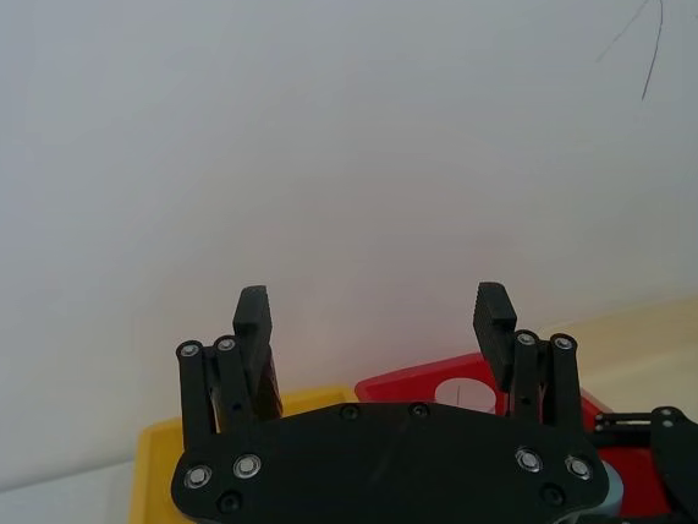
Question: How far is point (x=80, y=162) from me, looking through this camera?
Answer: Close to 36 cm.

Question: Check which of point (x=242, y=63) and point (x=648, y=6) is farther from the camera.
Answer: Point (x=648, y=6) is deeper.

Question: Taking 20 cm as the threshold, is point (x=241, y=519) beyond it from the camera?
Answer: no

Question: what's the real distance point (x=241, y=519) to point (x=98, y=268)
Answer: It comes to 37 cm.

